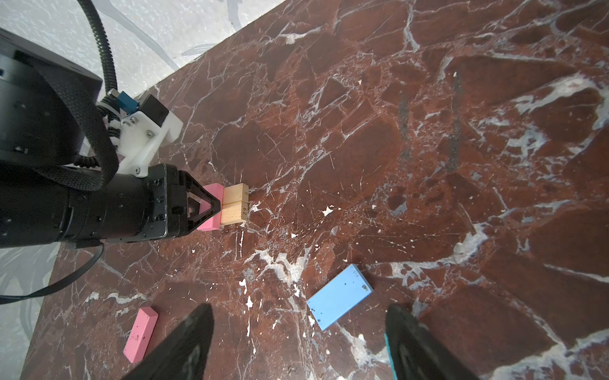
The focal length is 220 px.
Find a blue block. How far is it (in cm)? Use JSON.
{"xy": [347, 289], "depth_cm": 20.5}
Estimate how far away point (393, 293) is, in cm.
20.1
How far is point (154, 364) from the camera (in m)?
0.063
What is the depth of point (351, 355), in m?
0.201
